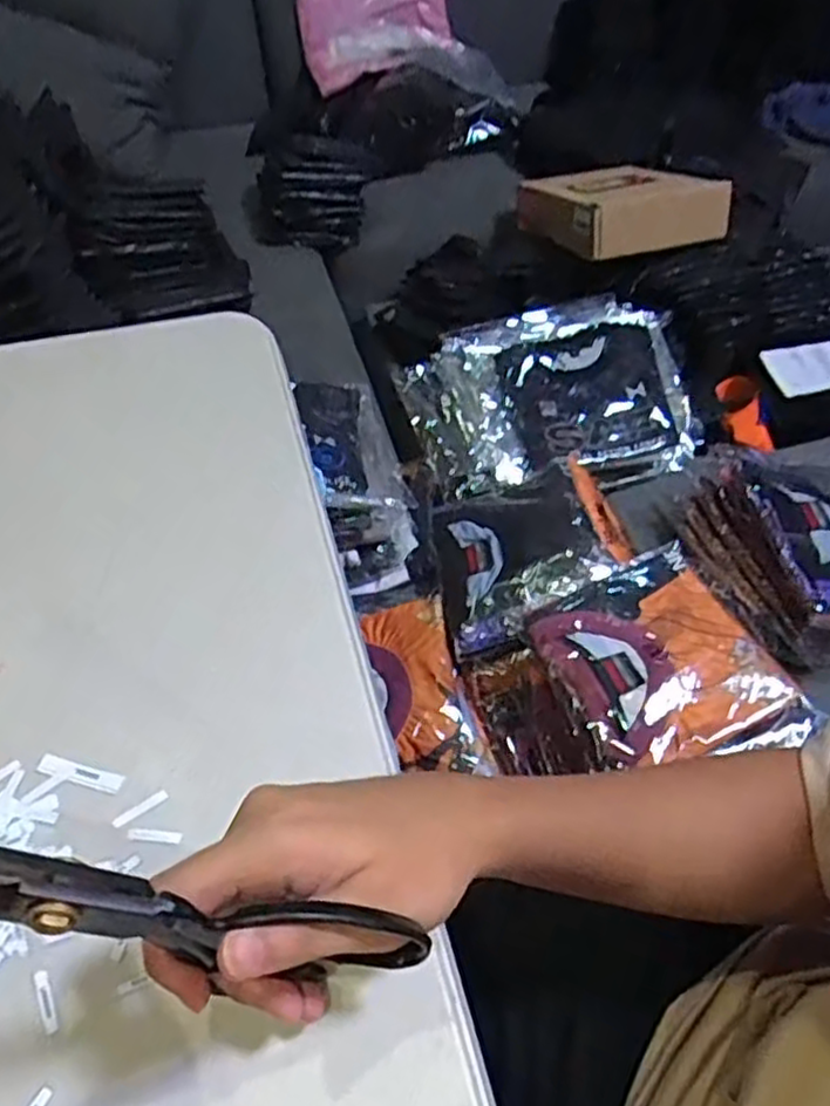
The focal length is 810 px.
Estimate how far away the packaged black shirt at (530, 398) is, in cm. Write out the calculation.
Edges: (412, 429), (679, 375)
True size ≈ 34.7 cm
Size in pixels = sqrt((679 - 412)^2 + (429 - 375)^2) = 272 px
Distance from the camera = focal length * true size / size in pixels = 810 * 34.7 / 272 = 103.3 cm
